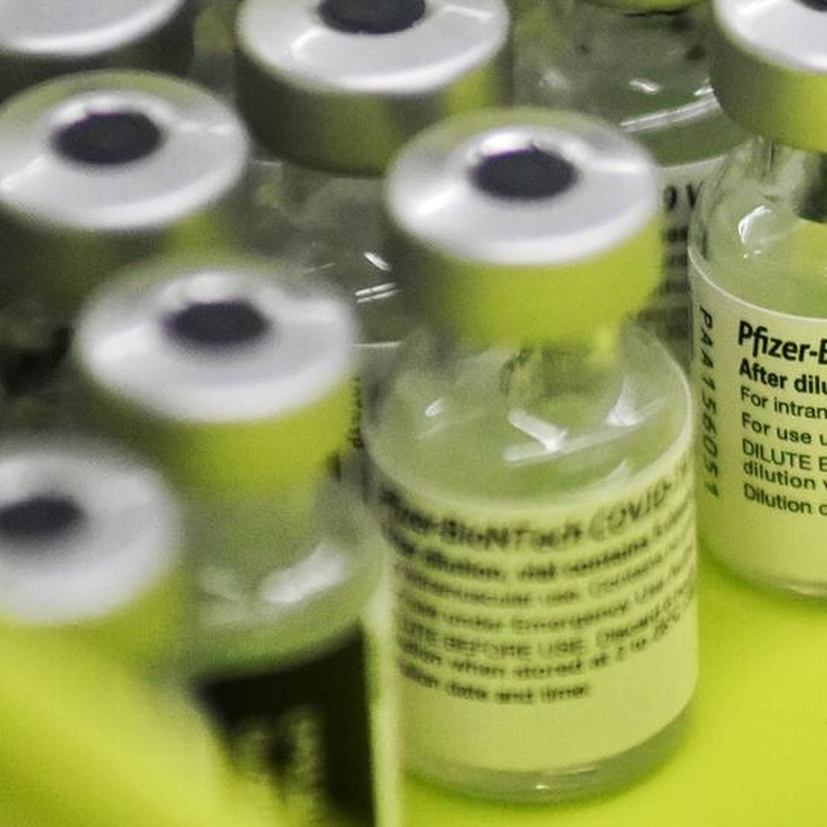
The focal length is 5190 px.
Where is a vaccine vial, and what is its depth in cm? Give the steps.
Location: (536, 466)
Opposite edges: (522, 111), (551, 801)
Size in the image = sqrt((551 - 522)**2 + (801 - 111)**2) = 691 px
Real size ~ 3.5 cm
Depth = focal length * real size / size in the image = 5190 * 3.5 / 691 = 26.3 cm
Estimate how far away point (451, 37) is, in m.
0.26
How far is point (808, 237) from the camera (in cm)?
27.2
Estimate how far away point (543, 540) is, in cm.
25.7
